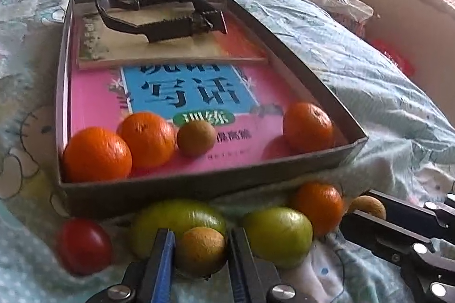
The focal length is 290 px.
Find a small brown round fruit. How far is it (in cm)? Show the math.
Pixel: (201, 252)
Edge pixels: (199, 278), (202, 227)
Apparent size = √((202 - 199)² + (278 - 227)²) = 51 px
Physical size ≈ 2.1 cm
Distance = focal length × physical size / apparent size = 290 × 2.1 / 51 = 11.9 cm
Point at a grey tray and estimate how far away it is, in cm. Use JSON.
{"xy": [206, 186], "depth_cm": 16.9}
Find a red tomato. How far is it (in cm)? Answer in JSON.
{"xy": [85, 247], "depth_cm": 13.7}
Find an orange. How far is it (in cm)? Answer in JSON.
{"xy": [317, 207], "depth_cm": 18.6}
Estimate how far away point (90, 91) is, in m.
0.231
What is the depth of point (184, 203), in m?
0.160
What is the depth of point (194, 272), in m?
0.111
